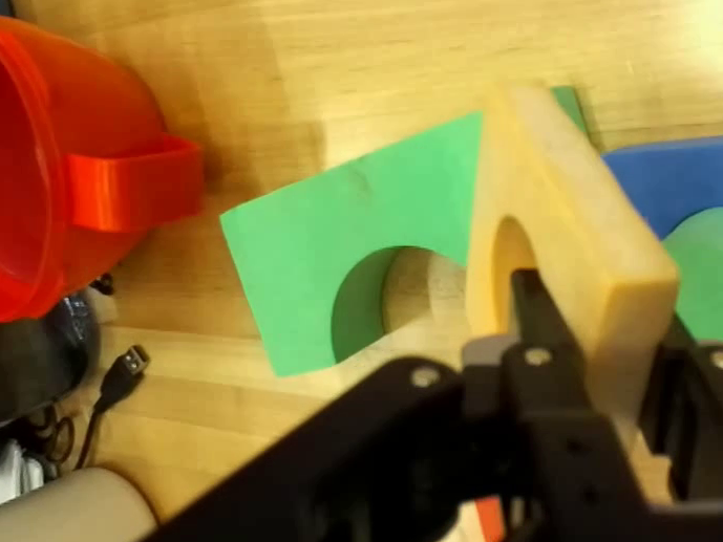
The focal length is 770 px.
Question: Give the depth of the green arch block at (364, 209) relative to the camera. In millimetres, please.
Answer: 287 millimetres.

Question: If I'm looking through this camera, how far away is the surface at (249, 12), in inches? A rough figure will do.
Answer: 14 inches.

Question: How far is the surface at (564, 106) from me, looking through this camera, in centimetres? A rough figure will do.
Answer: 26 centimetres.

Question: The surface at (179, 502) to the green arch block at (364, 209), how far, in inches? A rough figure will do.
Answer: 10 inches.

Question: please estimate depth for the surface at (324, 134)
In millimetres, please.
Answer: 336 millimetres.

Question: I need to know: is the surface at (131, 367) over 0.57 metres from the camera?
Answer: No.

